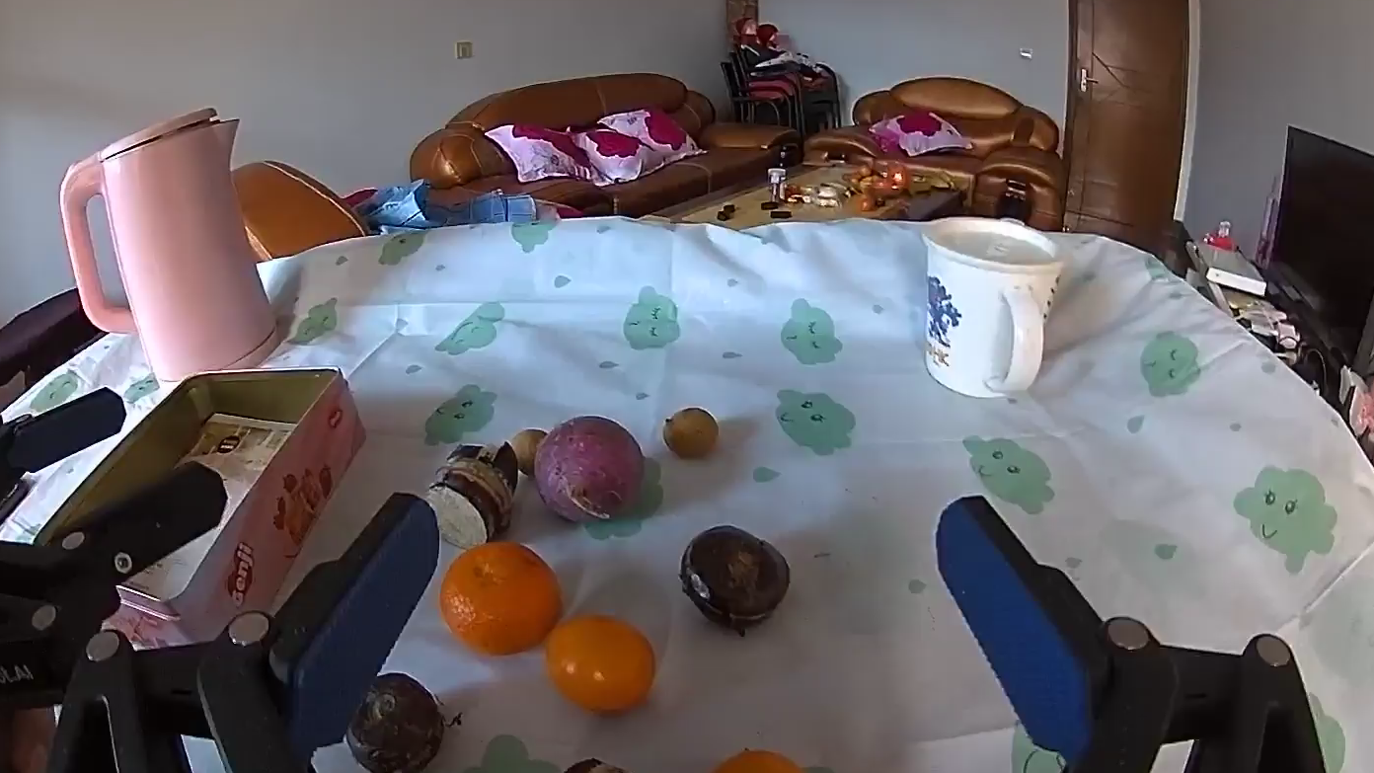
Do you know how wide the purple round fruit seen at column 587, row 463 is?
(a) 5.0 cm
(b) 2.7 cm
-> (a) 5.0 cm
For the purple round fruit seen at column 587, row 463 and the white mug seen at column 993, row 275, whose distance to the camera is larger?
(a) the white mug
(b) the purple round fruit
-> (a) the white mug
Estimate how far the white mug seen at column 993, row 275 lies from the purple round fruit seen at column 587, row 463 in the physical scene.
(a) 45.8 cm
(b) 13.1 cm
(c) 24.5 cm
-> (c) 24.5 cm
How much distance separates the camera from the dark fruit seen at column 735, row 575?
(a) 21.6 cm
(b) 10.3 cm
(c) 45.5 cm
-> (a) 21.6 cm
